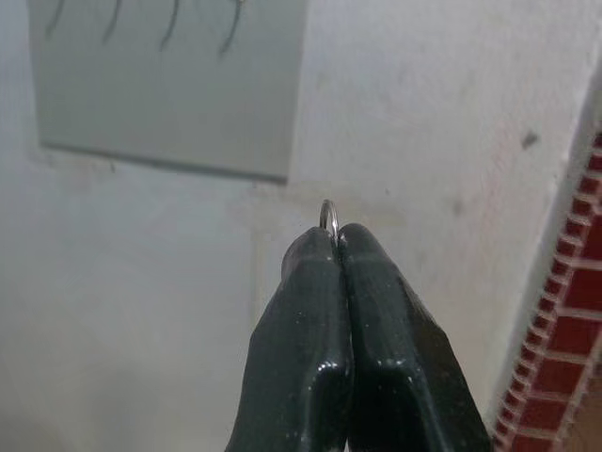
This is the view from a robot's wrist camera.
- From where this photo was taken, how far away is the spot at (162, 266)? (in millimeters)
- 474 mm, roughly.
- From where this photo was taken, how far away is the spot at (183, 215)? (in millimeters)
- 448 mm, roughly.
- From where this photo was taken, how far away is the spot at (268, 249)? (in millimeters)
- 440 mm, roughly.
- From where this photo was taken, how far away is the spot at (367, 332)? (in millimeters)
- 61 mm, roughly.
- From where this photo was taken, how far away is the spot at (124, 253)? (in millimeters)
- 478 mm, roughly.
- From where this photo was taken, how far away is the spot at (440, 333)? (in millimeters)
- 65 mm, roughly.
